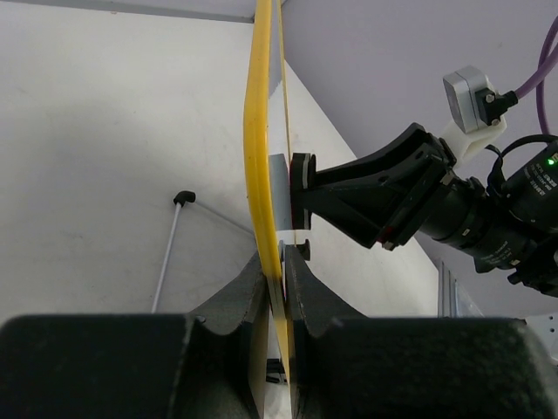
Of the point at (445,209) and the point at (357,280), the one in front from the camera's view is the point at (445,209).
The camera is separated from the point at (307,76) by 80 centimetres.
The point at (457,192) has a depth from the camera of 28 centimetres.
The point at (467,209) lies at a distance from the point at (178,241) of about 26 centimetres.
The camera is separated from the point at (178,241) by 32 centimetres.
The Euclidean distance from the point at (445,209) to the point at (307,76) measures 61 centimetres.
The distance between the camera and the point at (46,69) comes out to 31 centimetres.
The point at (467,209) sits 29 centimetres from the camera.
